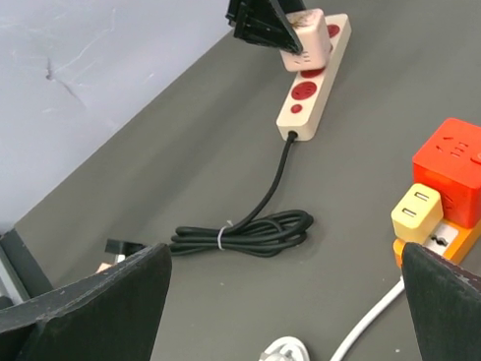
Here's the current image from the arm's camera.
On which side of the shorter orange power strip at (451, 240), left or right as the camera sees it, should a brace go so it doesn't tip when the gripper pushes it sideways?
Answer: right
To slide the plug at (417, 214) away from the centre of the photo, which side of it should you push on, left or right?
Answer: left
